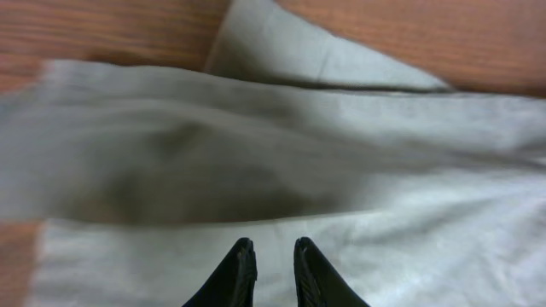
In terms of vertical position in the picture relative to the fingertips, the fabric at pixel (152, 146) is further up.
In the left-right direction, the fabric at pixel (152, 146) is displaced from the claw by 0.061 metres left.
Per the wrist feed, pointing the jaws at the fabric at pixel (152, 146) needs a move up.
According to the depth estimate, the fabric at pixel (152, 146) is 0.139 metres from the camera.
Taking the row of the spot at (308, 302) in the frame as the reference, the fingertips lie above it.
